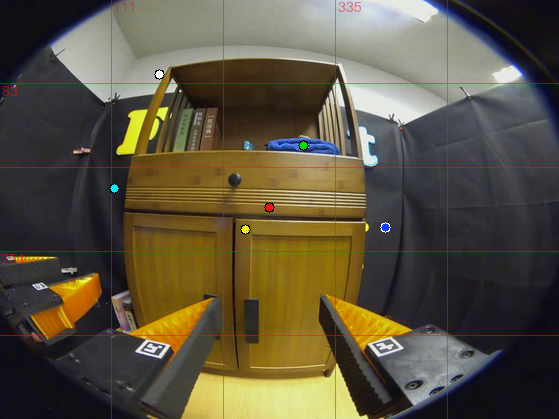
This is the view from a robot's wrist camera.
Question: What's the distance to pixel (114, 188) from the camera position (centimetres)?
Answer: 74.8

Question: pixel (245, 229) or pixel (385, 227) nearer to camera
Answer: pixel (245, 229)

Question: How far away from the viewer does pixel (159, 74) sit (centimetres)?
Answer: 92.3

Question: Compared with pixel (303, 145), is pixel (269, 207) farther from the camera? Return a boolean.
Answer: False

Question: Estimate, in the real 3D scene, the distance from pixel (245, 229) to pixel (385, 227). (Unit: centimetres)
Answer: 97.6

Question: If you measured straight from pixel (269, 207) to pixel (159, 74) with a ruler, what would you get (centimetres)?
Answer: 144.3

